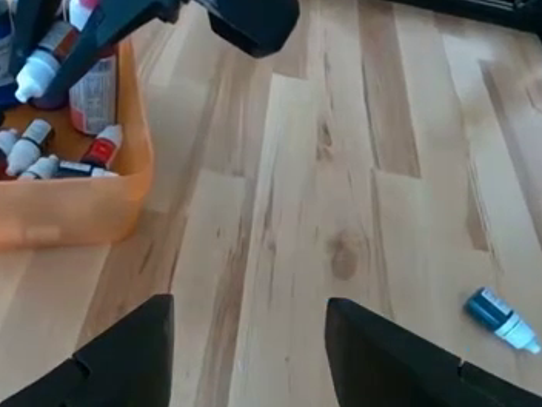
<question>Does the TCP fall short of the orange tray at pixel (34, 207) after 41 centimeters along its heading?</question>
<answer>no</answer>
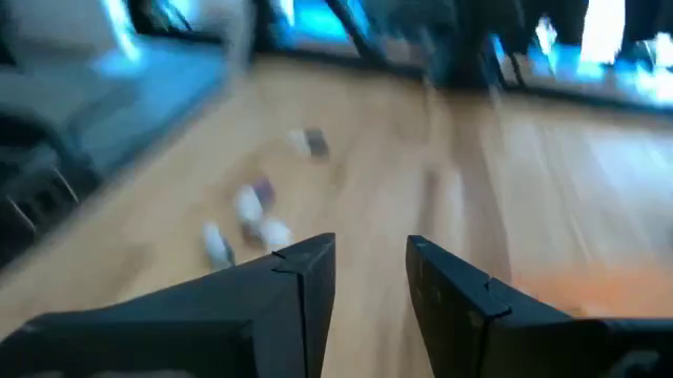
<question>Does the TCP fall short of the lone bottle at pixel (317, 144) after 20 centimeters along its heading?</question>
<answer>yes</answer>
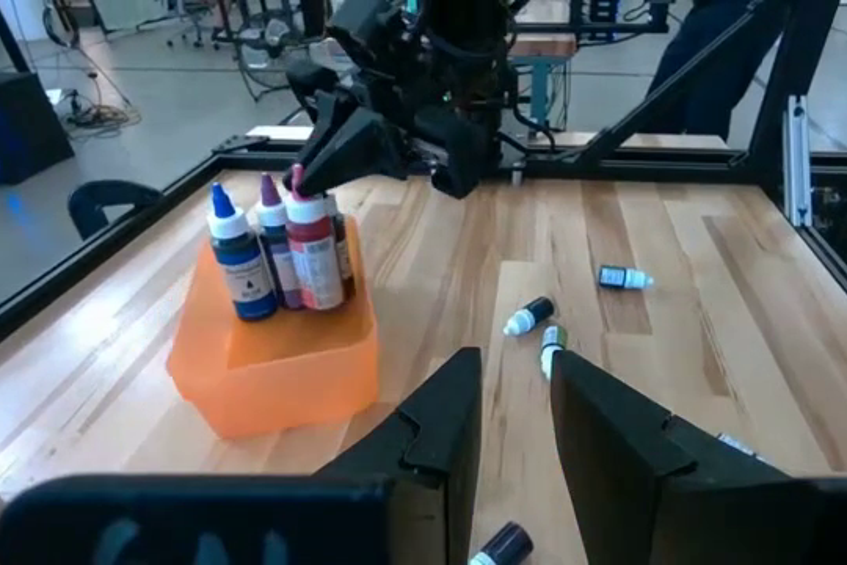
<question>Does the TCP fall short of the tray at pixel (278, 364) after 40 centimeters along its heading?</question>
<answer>no</answer>
